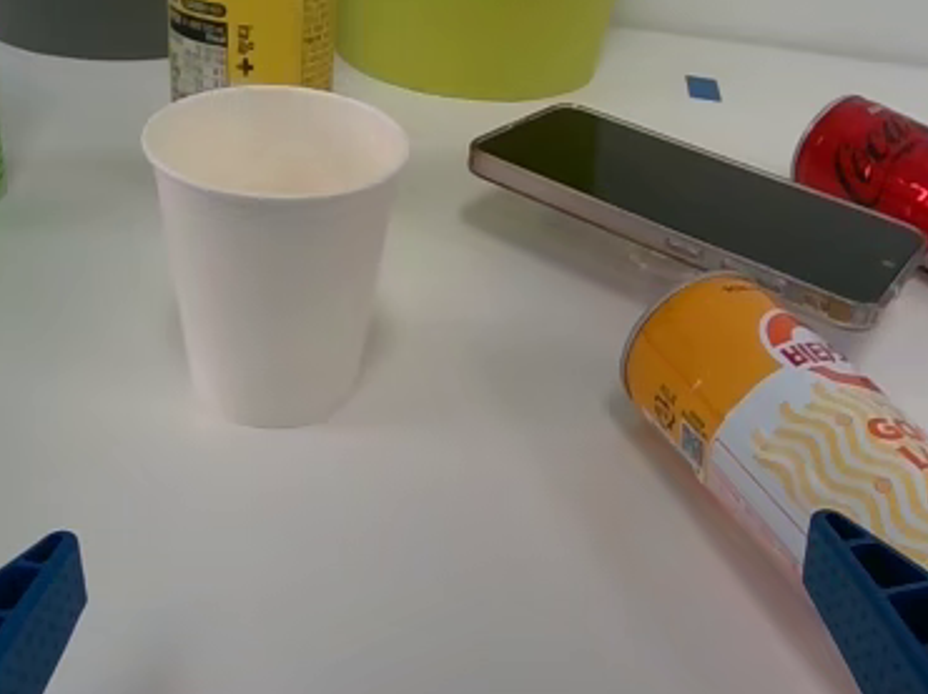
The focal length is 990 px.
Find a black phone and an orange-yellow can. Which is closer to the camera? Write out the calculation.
Black phone: at (836, 259), depth ~ 33.3 cm
Orange-yellow can: at (756, 404), depth ~ 24.7 cm
Comparison: 24.7 < 33.3
Closer: orange-yellow can
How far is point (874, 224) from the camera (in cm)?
36.1
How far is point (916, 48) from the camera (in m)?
0.665
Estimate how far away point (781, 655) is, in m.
0.239
